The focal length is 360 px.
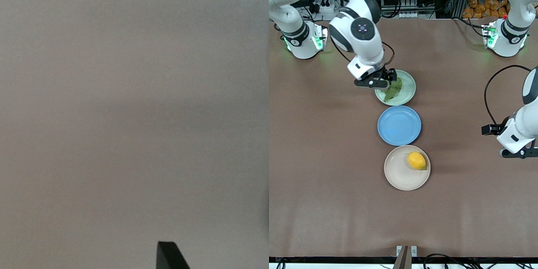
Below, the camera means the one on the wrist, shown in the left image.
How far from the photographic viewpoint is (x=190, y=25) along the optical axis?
35.4cm

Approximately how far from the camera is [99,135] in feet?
1.257

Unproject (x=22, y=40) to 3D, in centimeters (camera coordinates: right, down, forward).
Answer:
(-10.6, -9.0, 33.1)

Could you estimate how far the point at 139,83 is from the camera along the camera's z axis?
368 mm

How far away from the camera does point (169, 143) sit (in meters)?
0.401

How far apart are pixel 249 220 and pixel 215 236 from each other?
4.4cm

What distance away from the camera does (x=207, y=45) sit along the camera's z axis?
36.5 cm

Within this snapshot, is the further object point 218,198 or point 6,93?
point 218,198

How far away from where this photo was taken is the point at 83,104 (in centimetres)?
36.6

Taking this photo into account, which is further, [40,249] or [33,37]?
[40,249]

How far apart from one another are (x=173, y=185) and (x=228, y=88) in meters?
0.123

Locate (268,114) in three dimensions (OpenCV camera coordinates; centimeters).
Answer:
(13.9, -2.2, 40.6)

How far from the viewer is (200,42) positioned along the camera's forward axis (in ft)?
1.189

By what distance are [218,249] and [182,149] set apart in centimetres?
14.8

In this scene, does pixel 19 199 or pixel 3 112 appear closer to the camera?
pixel 3 112

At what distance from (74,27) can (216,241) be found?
306 millimetres

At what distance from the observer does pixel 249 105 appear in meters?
0.398

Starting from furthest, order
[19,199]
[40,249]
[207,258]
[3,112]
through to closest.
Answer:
[207,258]
[40,249]
[19,199]
[3,112]

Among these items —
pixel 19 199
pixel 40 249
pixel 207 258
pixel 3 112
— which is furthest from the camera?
pixel 207 258

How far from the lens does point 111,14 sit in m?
0.337

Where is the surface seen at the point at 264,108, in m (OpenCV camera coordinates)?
(0.134, -0.028, 0.403)

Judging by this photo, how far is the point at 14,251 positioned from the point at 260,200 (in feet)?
0.973

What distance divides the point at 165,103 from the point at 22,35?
0.159 m
